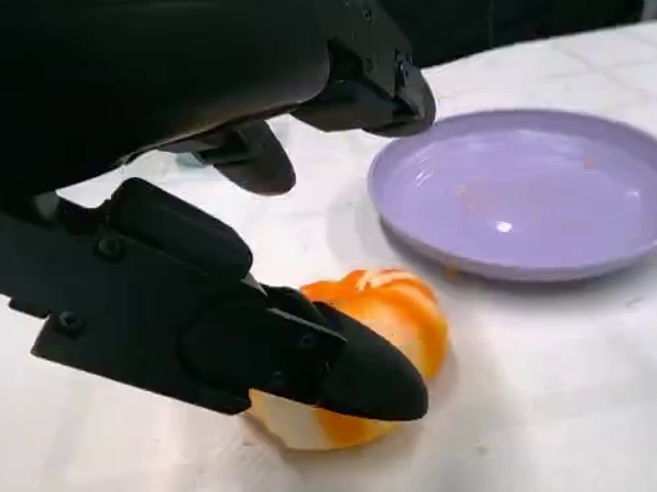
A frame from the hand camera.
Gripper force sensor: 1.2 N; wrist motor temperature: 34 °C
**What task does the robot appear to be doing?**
It seems to be reaching for or handling an object on the table with its gripper.

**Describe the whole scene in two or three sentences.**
A black robotic hand reaches over a white surface towards a rounded orange and whitish object. A shallow purple plate with a few small specks on it sits nearby. The background at the top is dark.

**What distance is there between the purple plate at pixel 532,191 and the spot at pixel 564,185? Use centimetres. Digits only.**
2.2

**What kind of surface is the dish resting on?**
On a white, table-like surface

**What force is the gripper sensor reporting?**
The gripper force sensor reports 1.2 N.

